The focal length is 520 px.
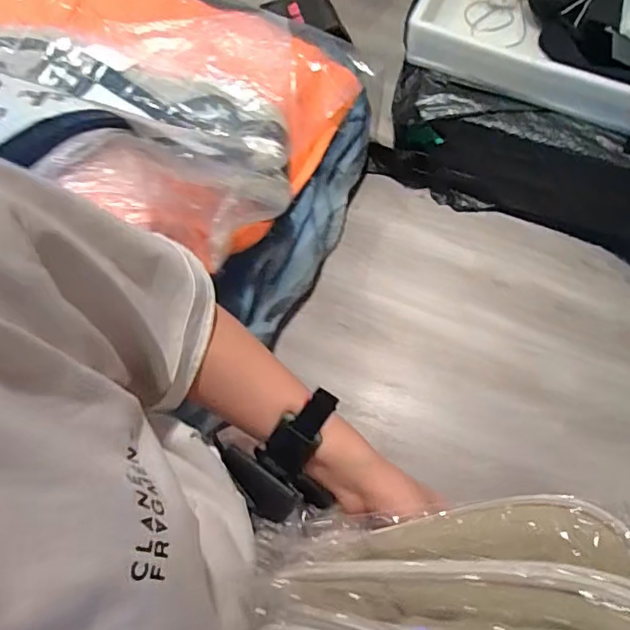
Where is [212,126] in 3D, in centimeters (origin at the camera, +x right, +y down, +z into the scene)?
(-20.8, -40.0, 115.8)

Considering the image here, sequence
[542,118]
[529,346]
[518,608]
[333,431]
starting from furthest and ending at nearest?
[529,346]
[542,118]
[333,431]
[518,608]

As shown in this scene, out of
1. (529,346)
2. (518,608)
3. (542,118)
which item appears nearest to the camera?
(518,608)

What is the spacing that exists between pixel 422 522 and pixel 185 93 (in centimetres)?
111.8

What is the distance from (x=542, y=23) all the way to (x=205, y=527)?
149.3 cm

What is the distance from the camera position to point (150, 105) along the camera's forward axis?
46.81 inches

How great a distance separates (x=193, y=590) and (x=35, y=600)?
0.079 meters

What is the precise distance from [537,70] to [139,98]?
93.1 cm

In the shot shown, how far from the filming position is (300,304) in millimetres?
1477

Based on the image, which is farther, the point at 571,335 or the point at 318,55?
the point at 571,335

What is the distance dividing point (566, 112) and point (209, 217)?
3.140 feet

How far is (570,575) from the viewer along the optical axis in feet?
0.882

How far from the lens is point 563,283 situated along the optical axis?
4.762 feet

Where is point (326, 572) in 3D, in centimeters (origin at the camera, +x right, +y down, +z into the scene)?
(1.0, 17.3, 34.7)

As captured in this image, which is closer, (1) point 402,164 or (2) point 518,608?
(2) point 518,608

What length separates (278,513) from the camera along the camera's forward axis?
16.44 inches

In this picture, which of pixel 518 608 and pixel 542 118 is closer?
pixel 518 608

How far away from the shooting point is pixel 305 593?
336 mm

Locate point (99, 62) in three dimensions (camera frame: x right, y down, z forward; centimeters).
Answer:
(-47.1, -56.4, 126.3)

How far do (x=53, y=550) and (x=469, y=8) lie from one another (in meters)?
1.632

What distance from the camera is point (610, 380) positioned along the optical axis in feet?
4.520

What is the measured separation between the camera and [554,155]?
1.279 m

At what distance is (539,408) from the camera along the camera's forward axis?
1352 millimetres
